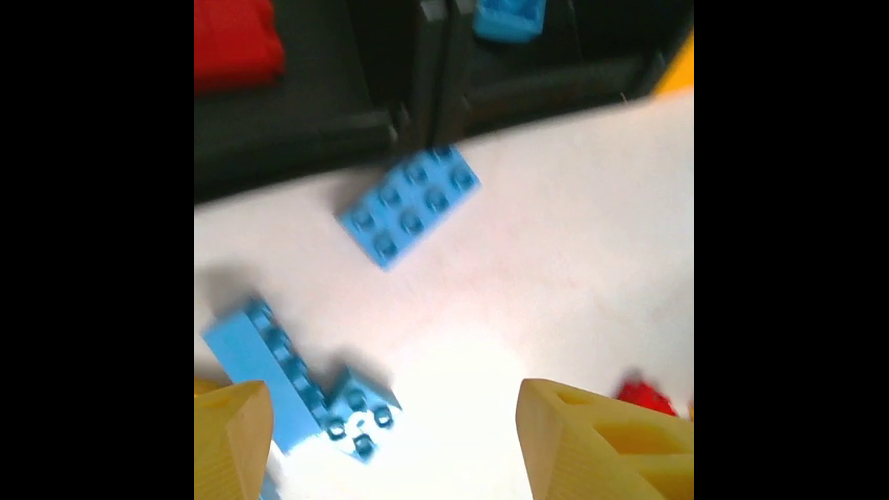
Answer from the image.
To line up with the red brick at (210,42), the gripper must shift left.
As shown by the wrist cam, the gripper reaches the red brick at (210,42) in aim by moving up.
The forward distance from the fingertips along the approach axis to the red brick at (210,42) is 10.1 centimeters.
